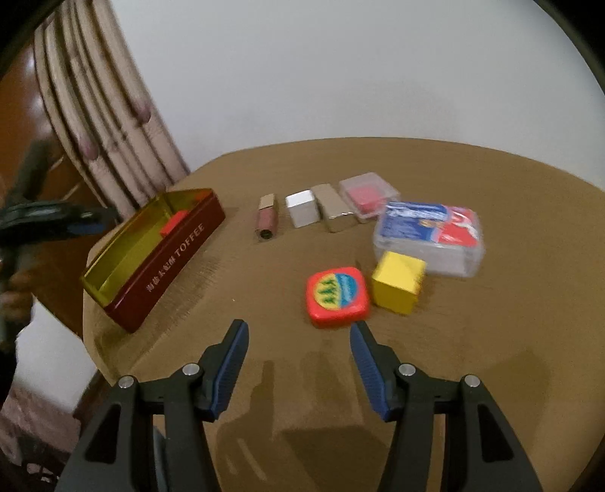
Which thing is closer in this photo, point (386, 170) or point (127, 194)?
point (386, 170)

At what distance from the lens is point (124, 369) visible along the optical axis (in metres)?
0.178

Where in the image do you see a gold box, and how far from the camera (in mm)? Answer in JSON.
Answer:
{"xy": [335, 214], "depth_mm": 227}

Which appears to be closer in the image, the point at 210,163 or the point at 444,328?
the point at 444,328

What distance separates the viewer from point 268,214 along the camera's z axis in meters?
0.270

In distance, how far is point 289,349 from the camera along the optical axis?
6.42 inches

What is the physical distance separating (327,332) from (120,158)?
1105mm

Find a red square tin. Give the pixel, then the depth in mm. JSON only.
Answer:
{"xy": [337, 296], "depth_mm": 164}

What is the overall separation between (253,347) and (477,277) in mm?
193

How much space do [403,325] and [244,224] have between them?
23.5 cm

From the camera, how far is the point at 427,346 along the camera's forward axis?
0.132m

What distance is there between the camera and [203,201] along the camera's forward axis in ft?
0.994

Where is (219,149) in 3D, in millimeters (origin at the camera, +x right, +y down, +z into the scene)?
(-314, -432, 789)

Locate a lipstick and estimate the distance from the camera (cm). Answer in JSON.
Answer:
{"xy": [267, 218], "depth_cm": 26.4}

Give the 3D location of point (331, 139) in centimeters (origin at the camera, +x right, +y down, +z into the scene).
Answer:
(7.7, -30.4, 52.0)

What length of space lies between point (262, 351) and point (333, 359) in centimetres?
5.4

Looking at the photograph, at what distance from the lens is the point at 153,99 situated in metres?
0.716

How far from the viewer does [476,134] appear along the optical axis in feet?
1.096

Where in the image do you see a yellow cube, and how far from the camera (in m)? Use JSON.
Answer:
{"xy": [397, 288], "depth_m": 0.142}

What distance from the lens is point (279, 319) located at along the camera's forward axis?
0.606 feet

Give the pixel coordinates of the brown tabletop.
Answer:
[492, 360]

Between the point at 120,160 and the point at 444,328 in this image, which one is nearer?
the point at 444,328

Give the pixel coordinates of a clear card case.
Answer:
[429,237]
